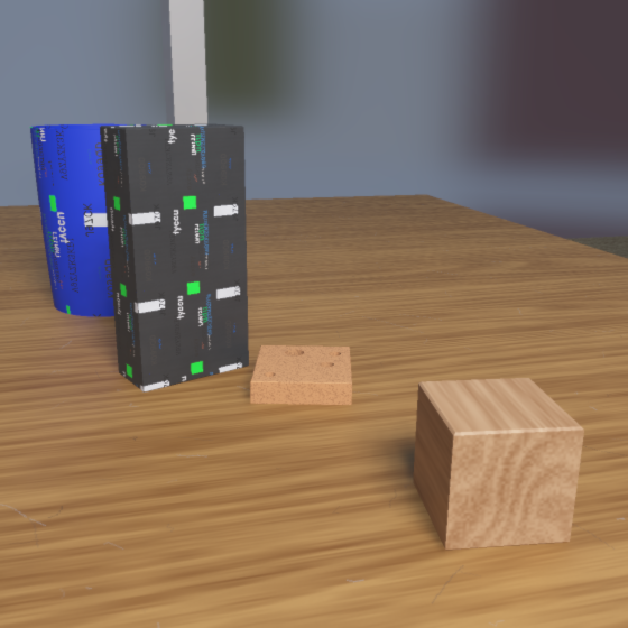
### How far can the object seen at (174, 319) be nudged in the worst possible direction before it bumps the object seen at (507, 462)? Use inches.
7.2 inches

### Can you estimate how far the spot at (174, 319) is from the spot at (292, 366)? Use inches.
3.2 inches

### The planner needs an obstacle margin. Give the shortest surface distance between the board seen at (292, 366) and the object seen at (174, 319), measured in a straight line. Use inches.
0.3 inches

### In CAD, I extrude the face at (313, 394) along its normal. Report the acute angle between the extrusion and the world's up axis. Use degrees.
90 degrees

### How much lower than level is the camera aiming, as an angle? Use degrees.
17 degrees

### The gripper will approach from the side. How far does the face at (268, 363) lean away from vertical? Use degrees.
90 degrees

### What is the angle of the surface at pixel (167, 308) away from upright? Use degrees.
0 degrees

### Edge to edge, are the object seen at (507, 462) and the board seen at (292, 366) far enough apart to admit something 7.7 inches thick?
no

